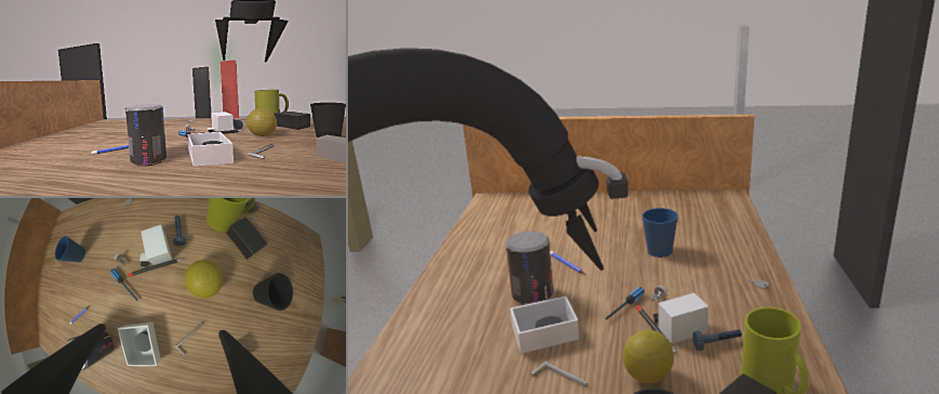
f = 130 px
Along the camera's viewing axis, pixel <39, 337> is 14.9 inches out.
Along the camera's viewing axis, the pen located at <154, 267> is 10.9 inches out.
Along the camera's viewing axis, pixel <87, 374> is 12.6 inches out.
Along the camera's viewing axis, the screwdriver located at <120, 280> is 11.2 inches out.
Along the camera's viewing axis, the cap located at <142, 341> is 10.4 inches out.
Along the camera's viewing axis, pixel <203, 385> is 10.3 inches out.
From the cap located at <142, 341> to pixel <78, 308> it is 9.4 inches.
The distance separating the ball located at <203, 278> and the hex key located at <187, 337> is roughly 5.3 inches.
